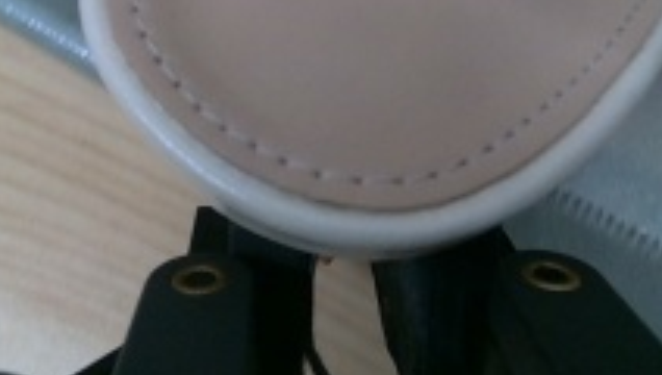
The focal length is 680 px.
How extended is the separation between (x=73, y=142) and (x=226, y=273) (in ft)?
0.281

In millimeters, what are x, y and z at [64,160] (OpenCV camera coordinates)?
(-58, -6, 142)

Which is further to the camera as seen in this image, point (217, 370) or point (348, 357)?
point (348, 357)

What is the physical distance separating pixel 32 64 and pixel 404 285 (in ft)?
0.356

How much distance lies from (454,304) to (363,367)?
58 millimetres

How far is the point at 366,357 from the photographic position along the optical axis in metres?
0.134

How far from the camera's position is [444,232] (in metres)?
0.075

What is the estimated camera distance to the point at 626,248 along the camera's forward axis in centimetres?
13.7

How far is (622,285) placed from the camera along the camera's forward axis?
5.35 inches

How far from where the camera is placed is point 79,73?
14.7 centimetres

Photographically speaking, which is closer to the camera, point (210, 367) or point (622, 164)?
point (210, 367)

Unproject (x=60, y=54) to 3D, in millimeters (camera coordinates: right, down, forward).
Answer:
(-61, -30, 147)

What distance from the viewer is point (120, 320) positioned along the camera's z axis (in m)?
0.134

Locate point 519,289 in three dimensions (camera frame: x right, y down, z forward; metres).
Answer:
(0.019, 0.010, 0.072)

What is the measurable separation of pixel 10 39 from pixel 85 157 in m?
0.036

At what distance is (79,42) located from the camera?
0.146 metres

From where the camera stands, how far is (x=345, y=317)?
135 millimetres

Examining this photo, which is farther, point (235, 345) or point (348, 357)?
point (348, 357)

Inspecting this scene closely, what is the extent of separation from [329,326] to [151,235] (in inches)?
1.58

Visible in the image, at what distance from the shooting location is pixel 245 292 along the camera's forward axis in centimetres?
7.0
